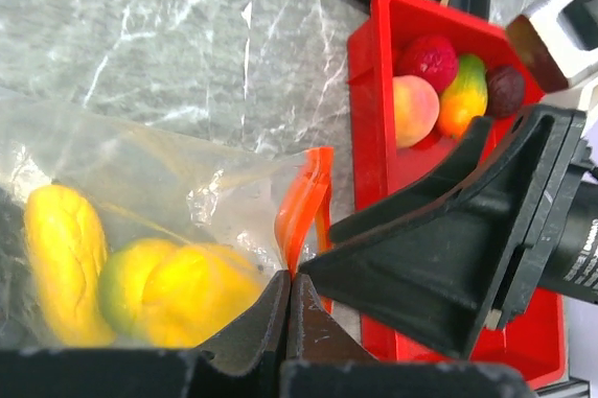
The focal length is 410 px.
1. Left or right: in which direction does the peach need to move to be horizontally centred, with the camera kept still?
left
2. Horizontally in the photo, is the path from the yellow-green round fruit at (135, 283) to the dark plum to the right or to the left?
right
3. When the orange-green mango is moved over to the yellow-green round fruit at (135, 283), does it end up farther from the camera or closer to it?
closer
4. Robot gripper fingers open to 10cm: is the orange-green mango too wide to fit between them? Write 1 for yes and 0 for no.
0
